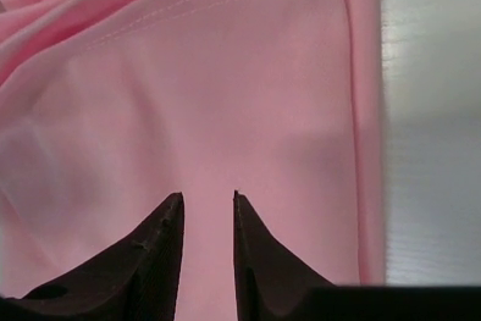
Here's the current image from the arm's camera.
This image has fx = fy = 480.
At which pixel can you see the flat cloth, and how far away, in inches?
(208, 197), 9.0 in
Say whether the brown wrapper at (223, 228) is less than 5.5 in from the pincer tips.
I can't see the brown wrapper here.
